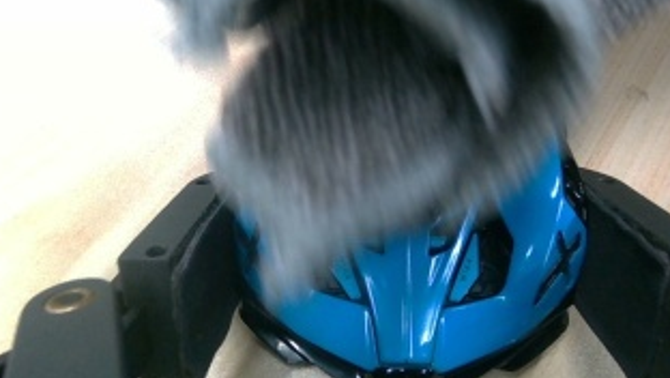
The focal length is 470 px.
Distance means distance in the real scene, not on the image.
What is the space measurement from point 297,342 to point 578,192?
5.4cm

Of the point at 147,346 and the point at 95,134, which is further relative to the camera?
the point at 95,134

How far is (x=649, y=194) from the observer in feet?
0.362

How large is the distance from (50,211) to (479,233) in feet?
0.333

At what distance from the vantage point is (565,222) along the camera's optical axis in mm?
76

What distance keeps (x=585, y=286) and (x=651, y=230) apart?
1.9 cm

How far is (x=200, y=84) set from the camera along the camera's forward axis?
0.133m

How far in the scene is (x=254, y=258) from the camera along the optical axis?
0.079 metres

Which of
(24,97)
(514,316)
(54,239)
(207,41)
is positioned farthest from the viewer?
(24,97)

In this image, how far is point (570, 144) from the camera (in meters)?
0.118

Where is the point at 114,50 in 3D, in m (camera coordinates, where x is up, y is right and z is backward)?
(0.042, -0.066, -0.141)

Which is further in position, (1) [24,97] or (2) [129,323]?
(1) [24,97]

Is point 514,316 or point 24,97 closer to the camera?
point 514,316

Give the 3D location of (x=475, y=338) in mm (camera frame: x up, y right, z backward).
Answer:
(-23, 22, -74)

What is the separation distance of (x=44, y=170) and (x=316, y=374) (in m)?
0.087

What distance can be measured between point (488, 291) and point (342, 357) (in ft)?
0.084

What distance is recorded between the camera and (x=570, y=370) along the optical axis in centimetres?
9.4

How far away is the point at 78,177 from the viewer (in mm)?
121

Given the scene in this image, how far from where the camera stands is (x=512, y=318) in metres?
0.074

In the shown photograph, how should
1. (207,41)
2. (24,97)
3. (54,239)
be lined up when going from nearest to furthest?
(207,41) < (54,239) < (24,97)

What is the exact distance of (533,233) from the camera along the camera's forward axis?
0.075 metres

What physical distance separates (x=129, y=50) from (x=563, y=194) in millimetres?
126

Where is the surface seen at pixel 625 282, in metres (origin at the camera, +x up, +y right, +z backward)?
(-0.014, 0.043, -0.068)
